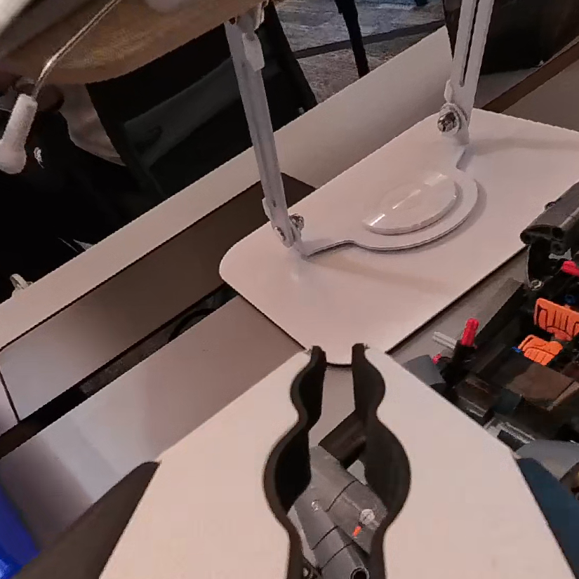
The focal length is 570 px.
Find the depth of the surface at (310, 183). A rough figure will do. Reply in plain English.
In this image, the depth of the surface at (310, 183) is roughly 46 centimeters.

Figure out the depth difference between the surface at (52, 453) and the closer surface at (399, 448)
A rough figure will do. Reply in plain English.
The depth gap between the surface at (399, 448) and the farther surface at (52, 453) is 22 centimeters.

How big is the depth gap between the surface at (547, 257) and the surface at (250, 450)? A rough figure will do. Reply in plain English.
From the camera, the surface at (547, 257) is more distant than the surface at (250, 450) by 17 centimeters.

I'd like the distance from the camera to the surface at (402, 45). A rough figure will do. Reply in plain English.
The range from the camera to the surface at (402, 45) is 281 centimeters.

the depth at the surface at (467, 297)? A rough figure will do. Reply in plain English.
The surface at (467, 297) has a depth from the camera of 30 centimeters.

